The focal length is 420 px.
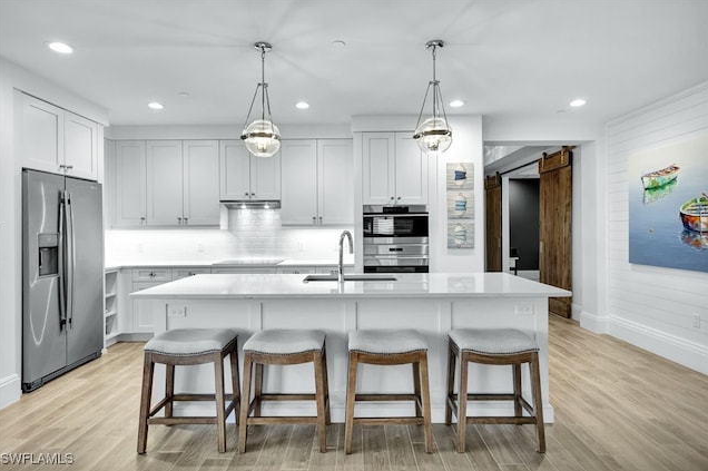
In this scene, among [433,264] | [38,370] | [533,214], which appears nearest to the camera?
[38,370]

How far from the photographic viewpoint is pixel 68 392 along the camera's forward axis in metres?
3.33

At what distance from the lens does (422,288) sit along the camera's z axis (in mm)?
2584

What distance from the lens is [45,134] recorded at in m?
3.58

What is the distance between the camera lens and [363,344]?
233 centimetres

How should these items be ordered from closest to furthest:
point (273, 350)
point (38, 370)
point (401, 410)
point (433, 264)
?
point (273, 350)
point (401, 410)
point (38, 370)
point (433, 264)

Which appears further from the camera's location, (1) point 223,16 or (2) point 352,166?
(2) point 352,166

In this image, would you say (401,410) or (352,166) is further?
(352,166)

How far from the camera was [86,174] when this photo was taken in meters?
4.11

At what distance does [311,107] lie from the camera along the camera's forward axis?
447cm

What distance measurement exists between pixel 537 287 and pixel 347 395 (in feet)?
4.49

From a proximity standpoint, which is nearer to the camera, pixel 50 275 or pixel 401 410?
pixel 401 410

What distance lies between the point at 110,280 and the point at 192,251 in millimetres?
1070

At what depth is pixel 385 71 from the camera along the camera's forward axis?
3.45 m

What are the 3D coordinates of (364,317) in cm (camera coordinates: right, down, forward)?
(7, 55, 276)

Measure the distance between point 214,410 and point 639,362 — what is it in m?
3.88

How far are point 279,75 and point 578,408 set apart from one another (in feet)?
11.4

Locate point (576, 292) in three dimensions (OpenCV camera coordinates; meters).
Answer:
(3.02, 0.77, 5.66)

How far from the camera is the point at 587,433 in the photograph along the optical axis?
102 inches

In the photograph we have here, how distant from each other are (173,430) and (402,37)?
3.00 m

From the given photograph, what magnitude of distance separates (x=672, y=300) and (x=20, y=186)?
19.4 ft

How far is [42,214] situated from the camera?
3.47 meters

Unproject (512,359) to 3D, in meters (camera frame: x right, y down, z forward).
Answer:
(0.89, 0.69, 2.33)
